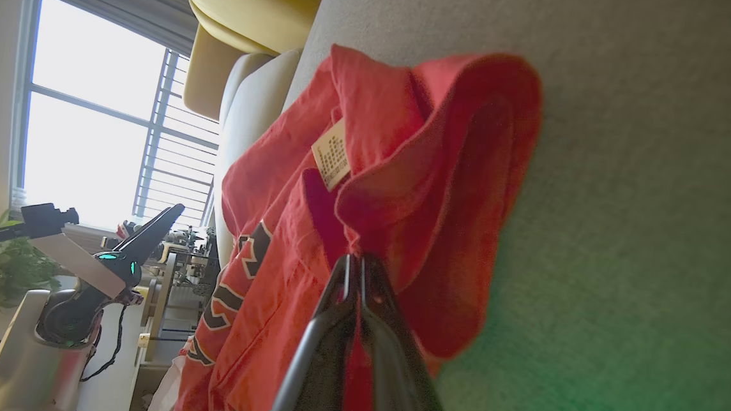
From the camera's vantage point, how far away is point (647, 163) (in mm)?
67

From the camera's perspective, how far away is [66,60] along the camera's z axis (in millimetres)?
2965

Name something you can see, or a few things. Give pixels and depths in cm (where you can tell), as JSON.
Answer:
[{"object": "tall window", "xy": [92, 109]}, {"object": "potted plant", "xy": [9, 269], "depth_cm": 248.5}]

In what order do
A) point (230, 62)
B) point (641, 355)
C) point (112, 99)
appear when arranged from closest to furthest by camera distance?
1. point (641, 355)
2. point (230, 62)
3. point (112, 99)

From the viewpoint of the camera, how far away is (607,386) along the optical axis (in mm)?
66

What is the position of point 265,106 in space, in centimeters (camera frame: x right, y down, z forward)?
(-20.4, -20.1, 65.9)

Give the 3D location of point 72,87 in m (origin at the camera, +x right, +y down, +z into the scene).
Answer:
(-2.919, -1.190, 3.062)

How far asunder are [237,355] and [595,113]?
0.733 ft

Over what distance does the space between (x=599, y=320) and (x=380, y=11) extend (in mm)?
179

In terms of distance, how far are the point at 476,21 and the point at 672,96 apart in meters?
0.069

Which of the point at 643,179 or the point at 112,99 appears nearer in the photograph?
the point at 643,179

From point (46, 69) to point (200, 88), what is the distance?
6.032 ft

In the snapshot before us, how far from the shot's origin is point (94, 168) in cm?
338.1

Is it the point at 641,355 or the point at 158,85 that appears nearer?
the point at 641,355

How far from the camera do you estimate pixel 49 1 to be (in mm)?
2750

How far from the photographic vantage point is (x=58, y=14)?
280.9cm

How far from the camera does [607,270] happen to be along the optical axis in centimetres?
6.9

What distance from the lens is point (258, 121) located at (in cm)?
67.0
